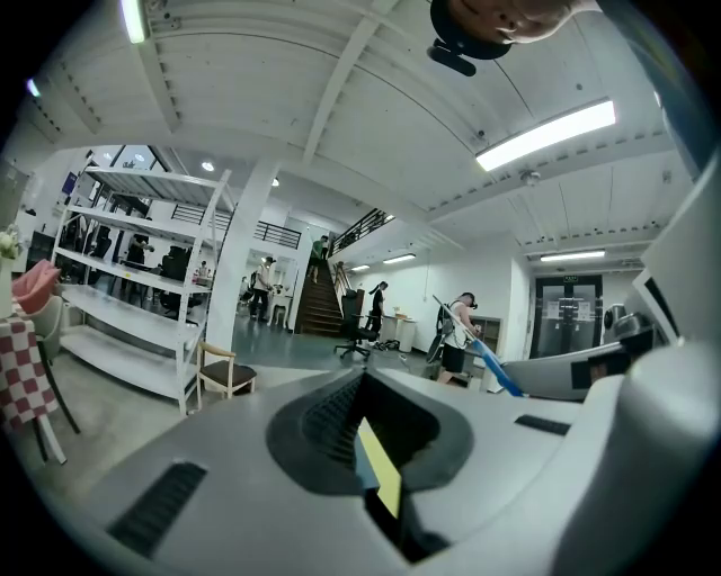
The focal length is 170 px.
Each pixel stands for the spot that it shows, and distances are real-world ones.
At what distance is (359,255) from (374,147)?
3.318 m

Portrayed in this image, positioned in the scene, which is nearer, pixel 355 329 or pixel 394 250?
pixel 355 329

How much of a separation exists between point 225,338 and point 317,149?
231.9 cm

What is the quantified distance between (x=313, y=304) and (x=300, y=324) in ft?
2.265

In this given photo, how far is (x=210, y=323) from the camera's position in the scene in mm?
1276

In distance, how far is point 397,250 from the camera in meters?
4.477

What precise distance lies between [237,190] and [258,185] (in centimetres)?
477.8

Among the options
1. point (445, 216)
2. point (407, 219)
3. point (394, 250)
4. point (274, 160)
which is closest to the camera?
point (274, 160)

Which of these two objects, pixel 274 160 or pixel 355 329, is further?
pixel 355 329

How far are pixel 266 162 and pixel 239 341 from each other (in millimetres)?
2307

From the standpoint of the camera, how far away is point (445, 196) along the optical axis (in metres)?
2.060

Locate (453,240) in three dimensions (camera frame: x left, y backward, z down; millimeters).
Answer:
(-1720, -2864, -848)

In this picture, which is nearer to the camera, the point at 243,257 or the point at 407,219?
the point at 243,257

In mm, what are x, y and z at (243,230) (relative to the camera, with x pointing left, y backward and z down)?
(1178, -1465, -562)

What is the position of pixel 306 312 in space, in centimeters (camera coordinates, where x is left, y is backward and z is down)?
(122.6, -372.7, 60.7)

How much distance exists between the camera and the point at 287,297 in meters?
3.662

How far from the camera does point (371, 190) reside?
211.8cm

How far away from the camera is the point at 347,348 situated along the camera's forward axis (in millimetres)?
2681

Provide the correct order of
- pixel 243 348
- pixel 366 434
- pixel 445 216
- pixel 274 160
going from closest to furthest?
pixel 366 434, pixel 274 160, pixel 243 348, pixel 445 216

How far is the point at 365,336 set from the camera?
8.709 feet

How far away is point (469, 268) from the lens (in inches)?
115.30

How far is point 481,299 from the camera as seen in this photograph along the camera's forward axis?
260.0 centimetres

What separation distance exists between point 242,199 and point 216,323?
4.148 ft
